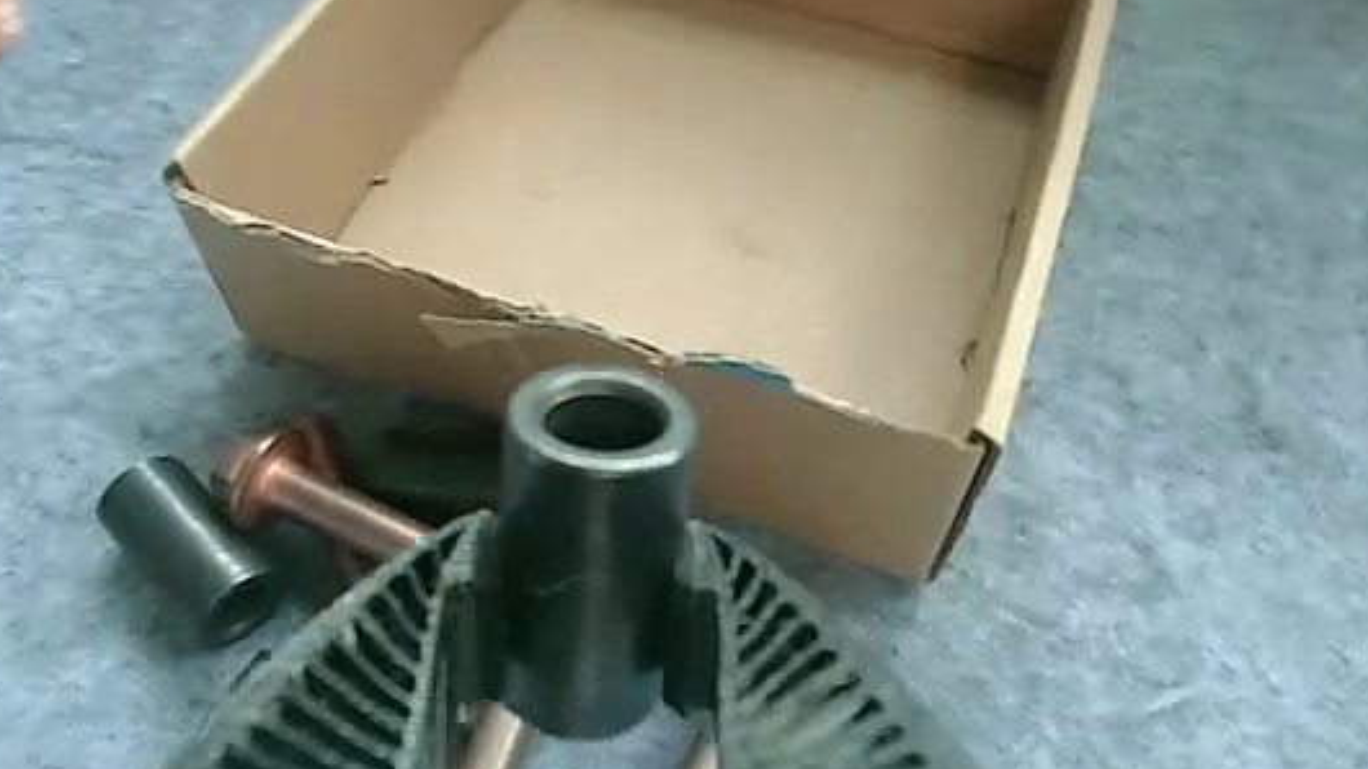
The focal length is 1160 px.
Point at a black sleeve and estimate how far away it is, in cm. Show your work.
Position in the image: (589, 543)
Edge pixels: (566, 739), (599, 369)
Size in the image = sqrt((599 - 566)^2 + (739 - 369)^2) = 371 px
Physical size ≈ 3.7 cm
Distance = focal length * physical size / size in the image = 1160 * 3.7 / 371 = 11.6 cm
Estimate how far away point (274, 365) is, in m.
0.25
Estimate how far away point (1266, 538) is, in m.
0.23
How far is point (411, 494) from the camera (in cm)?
22.2
